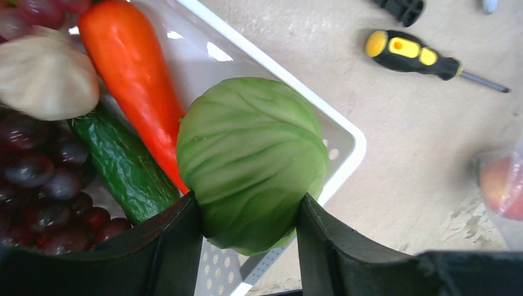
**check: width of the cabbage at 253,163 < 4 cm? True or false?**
false

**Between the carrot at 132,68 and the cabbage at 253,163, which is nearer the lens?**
the cabbage

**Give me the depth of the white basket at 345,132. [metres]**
0.175 m

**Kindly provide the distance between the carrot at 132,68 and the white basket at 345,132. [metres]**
0.140 m

